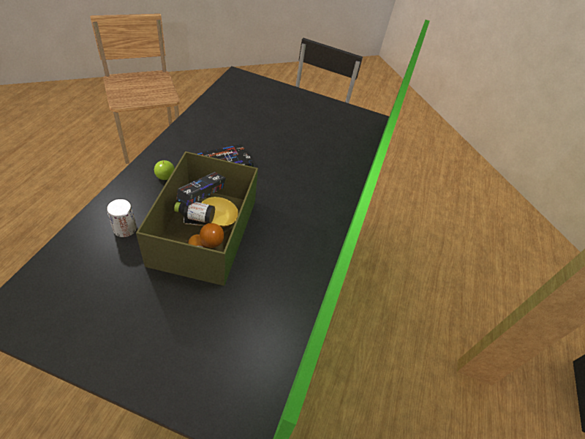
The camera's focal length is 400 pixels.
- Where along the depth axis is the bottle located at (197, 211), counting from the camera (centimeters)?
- It's roughly 122 cm from the lens.
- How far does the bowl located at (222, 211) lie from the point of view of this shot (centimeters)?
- The bowl located at (222, 211) sits about 137 cm away.
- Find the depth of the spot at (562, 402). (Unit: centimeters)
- I'd estimate 210 cm.
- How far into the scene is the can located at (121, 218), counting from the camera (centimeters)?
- About 124 cm from the camera.
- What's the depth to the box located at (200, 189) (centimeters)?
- The camera is 124 cm from the box located at (200, 189).
